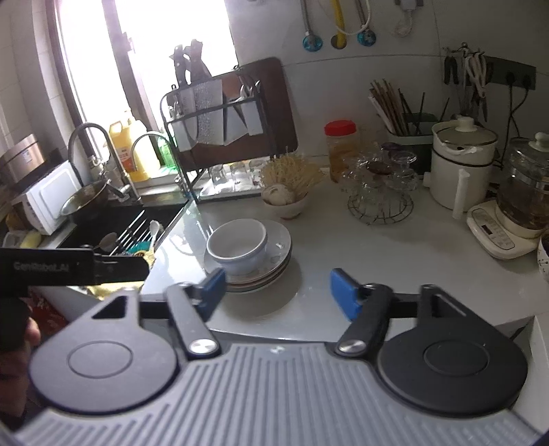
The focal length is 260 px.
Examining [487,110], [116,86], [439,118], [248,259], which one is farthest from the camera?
[116,86]

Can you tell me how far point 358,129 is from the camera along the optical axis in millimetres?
675

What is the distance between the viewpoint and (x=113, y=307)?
7.2 cm

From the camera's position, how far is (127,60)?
2.674ft

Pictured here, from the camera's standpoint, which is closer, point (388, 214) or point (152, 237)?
point (388, 214)

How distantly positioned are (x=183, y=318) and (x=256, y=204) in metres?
0.666

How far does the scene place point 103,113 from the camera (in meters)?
1.067

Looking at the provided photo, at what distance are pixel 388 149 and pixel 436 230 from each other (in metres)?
0.225

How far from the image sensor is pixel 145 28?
0.727 m

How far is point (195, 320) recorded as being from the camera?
6.8 cm

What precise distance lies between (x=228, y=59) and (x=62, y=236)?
3.580 ft

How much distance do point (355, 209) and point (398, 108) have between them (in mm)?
311

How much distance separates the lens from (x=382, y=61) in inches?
23.13

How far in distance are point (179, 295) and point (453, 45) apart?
0.856 m

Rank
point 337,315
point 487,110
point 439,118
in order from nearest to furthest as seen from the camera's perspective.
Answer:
point 337,315 → point 487,110 → point 439,118

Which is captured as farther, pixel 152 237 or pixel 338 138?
pixel 152 237

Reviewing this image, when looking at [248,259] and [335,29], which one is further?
[335,29]

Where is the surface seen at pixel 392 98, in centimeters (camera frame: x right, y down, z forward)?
(30.4, -30.8, 58.9)

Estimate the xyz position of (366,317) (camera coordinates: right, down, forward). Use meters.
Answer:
(0.027, 0.032, 0.071)

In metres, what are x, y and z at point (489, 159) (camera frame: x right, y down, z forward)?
(0.470, -0.120, 0.416)

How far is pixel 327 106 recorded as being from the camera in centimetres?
70.6

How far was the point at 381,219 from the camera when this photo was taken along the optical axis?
0.562 meters

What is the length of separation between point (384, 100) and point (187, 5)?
755 millimetres
